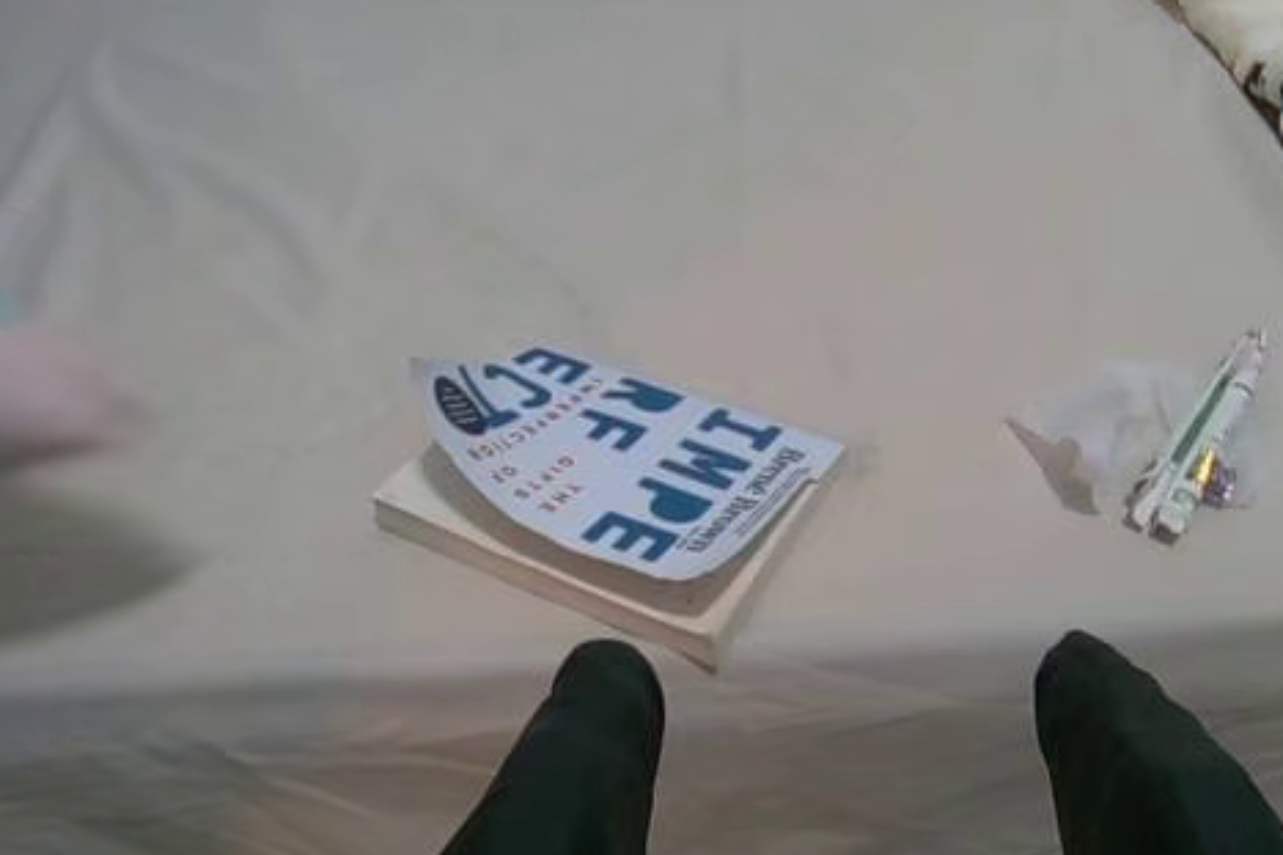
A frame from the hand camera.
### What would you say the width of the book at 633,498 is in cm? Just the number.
18.5

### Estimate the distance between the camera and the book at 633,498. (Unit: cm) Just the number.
53.4

